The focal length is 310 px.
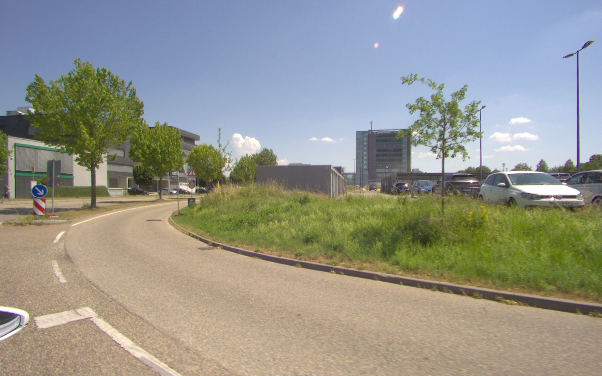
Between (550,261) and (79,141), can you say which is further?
(79,141)

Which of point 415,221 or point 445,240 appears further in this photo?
point 415,221

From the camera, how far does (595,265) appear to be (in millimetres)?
4986

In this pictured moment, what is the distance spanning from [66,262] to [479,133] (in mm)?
10454

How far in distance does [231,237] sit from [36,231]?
27.4ft

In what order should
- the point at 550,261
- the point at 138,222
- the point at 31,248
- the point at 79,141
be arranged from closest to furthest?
1. the point at 550,261
2. the point at 31,248
3. the point at 138,222
4. the point at 79,141

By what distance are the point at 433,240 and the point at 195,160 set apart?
4538cm

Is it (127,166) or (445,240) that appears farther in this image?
(127,166)

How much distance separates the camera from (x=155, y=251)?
8.53 m

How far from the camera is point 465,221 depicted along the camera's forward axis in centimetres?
712

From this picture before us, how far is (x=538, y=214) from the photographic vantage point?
763 cm

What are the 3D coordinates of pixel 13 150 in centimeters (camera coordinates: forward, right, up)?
(3577, -3347, 483)

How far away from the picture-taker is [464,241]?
21.6ft

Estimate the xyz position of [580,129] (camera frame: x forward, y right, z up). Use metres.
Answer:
(21.69, 19.67, 4.35)

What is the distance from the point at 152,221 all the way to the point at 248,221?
26.0 feet

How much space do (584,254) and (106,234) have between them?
13.7 m

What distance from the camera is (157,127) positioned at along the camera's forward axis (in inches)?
1355

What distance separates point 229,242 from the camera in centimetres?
930

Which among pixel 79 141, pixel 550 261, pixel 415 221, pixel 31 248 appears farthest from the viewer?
pixel 79 141

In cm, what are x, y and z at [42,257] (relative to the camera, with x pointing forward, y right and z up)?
(751, -633, -149)

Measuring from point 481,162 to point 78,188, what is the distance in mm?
51077

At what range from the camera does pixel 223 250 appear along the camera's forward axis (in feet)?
29.2

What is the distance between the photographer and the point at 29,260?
714cm
